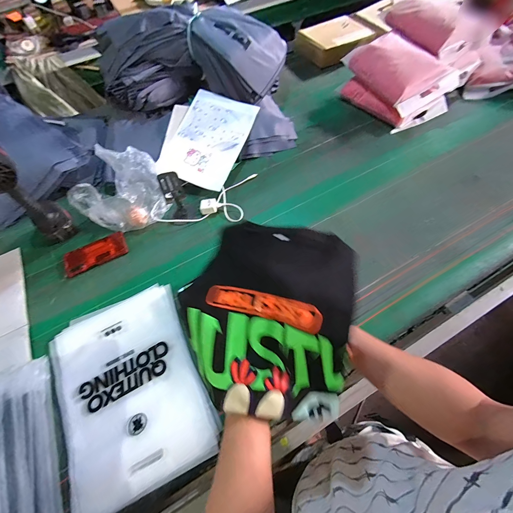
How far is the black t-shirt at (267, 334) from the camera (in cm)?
35.2
